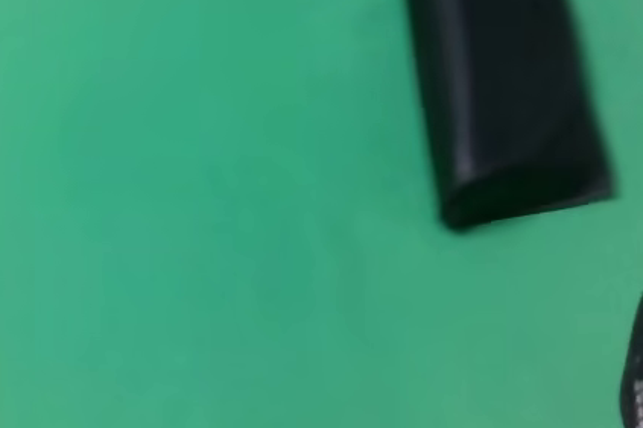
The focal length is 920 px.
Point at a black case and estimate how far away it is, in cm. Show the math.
Position in the image: (496, 41)
Endpoints: (412, 44), (571, 9)
Size in pixels = sqrt((571 - 412)^2 + (44 - 9)^2) = 163 px
Physical size ≈ 6.5 cm
Depth = focal length * physical size / size in pixels = 920 * 6.5 / 163 = 36.7 cm
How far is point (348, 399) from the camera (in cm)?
33.0
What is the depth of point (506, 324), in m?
0.337
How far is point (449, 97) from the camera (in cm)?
34.8
